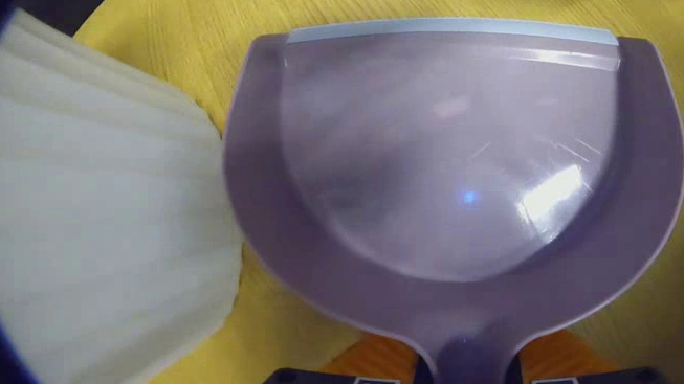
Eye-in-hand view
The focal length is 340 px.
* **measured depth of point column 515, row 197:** 6 in
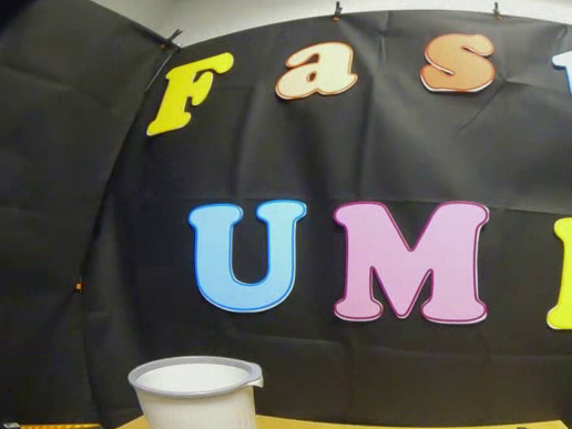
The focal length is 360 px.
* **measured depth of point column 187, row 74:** 41 in
